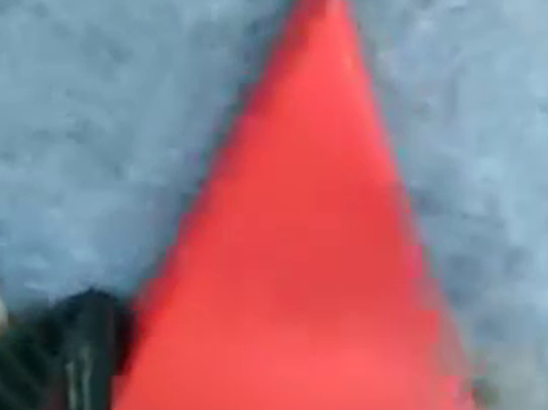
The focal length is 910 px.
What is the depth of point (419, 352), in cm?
11.3
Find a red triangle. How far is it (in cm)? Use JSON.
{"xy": [297, 372], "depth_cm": 11.3}
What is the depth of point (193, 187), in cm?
11.2
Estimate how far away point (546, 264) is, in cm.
12.0
